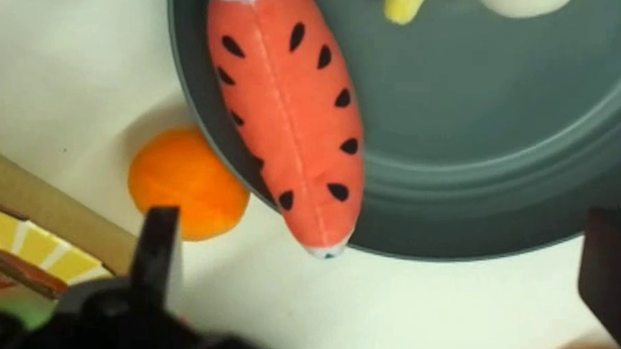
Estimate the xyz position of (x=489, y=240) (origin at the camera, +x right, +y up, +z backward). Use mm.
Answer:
(83, -31, -364)

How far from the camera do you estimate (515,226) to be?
1.194 ft

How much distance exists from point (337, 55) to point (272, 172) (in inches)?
2.16

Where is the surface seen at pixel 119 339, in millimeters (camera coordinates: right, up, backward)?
(-28, -24, -107)

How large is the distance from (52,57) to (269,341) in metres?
0.20

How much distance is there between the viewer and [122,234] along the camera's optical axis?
0.38m

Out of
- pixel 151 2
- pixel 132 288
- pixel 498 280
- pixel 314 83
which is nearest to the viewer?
pixel 132 288

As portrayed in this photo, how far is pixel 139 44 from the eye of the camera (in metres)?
0.33

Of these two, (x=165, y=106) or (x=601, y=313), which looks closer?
(x=601, y=313)

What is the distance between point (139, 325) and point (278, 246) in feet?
0.95

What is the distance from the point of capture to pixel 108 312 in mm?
112

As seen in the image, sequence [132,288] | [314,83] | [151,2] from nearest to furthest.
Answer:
1. [132,288]
2. [314,83]
3. [151,2]

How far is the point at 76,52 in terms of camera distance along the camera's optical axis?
1.093 ft

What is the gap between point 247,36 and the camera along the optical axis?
0.28 m

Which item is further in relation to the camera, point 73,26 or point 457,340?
point 457,340

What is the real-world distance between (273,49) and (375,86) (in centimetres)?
7.9

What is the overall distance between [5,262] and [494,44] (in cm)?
22.7

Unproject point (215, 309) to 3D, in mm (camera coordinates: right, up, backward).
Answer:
(-54, -76, -417)

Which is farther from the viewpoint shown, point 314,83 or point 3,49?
point 3,49

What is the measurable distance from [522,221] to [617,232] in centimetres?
21.6

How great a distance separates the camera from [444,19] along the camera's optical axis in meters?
0.33

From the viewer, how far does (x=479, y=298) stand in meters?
0.43

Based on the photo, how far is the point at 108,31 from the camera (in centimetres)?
32.9
